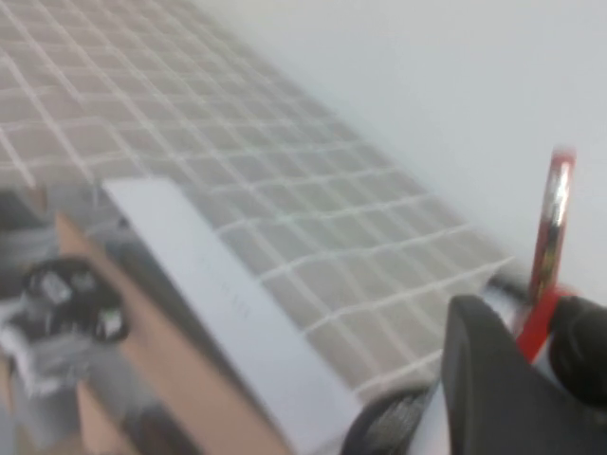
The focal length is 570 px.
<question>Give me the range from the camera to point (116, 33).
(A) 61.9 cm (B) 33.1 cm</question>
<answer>A</answer>
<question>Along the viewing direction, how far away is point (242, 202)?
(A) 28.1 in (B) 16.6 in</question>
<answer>B</answer>
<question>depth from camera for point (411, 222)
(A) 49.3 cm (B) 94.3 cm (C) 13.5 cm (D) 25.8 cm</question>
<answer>A</answer>
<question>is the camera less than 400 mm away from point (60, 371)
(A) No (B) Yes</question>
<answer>B</answer>
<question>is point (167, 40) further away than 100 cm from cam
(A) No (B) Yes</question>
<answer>A</answer>
